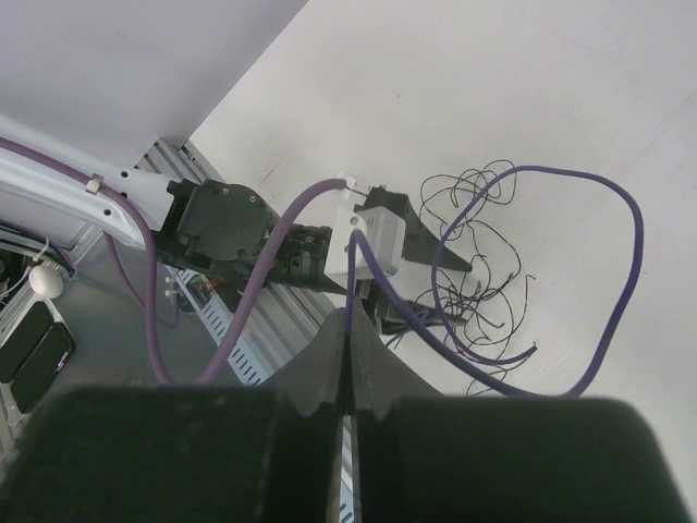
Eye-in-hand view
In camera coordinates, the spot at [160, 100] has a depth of 78.6 cm.
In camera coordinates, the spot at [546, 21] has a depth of 54.5 cm.
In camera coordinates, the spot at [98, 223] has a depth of 33.9 cm.
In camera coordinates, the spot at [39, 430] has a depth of 3.0 cm.
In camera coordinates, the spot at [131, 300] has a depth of 71.6 cm.
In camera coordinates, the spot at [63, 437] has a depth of 2.9 cm.
